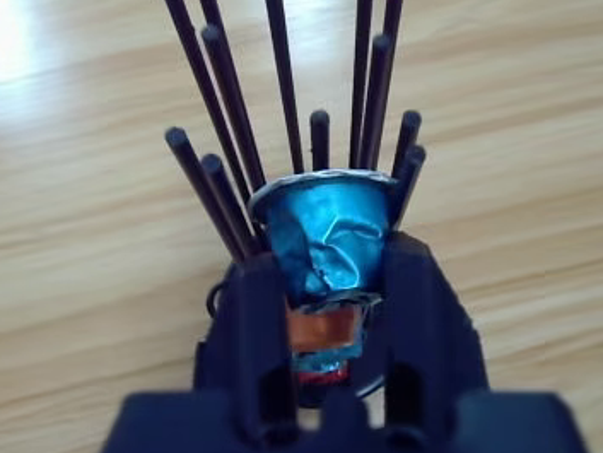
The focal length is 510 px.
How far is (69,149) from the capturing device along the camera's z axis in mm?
332

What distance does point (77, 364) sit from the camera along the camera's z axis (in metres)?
0.280

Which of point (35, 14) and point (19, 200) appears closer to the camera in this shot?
point (19, 200)

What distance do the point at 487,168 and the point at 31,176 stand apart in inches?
10.97

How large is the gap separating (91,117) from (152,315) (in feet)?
0.455

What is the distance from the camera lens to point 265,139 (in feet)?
1.069

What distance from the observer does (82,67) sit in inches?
13.99

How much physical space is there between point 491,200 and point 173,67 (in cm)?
22.2

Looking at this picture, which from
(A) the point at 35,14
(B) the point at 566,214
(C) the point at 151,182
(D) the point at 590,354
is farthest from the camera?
(A) the point at 35,14

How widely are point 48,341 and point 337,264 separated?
23.8cm

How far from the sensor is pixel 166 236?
305 mm

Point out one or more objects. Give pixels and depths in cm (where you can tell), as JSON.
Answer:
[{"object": "rack", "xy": [294, 166]}, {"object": "blue capsule", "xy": [323, 238], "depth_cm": 10.9}]

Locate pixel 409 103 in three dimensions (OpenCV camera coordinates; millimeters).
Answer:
(69, -78, 328)

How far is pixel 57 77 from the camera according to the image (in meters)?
0.354

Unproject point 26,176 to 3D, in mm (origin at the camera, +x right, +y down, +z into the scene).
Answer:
(-167, -29, 327)

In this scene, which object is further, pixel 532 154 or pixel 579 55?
pixel 579 55

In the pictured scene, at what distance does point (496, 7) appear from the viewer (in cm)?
35.1

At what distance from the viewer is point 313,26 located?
14.01 inches
